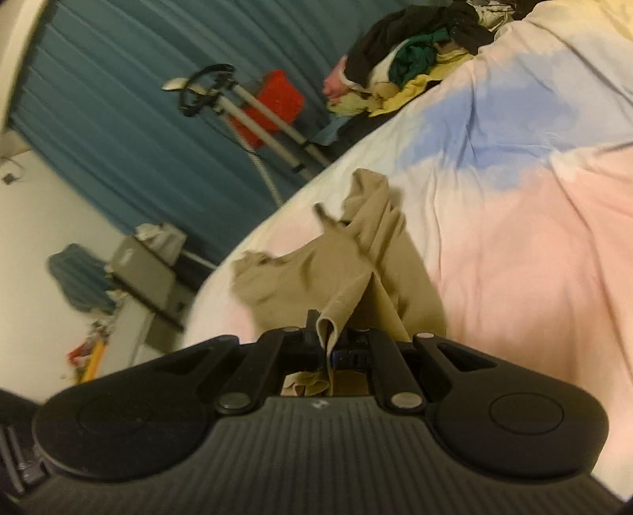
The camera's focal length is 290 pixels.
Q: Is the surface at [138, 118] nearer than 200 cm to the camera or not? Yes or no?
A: yes
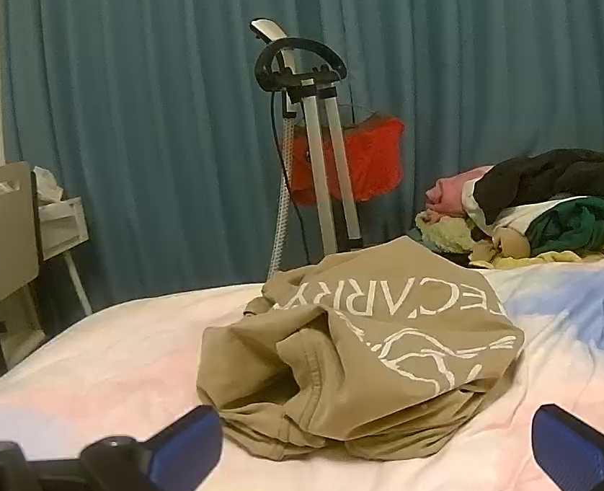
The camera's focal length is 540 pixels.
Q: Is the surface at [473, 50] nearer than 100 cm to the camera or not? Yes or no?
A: no
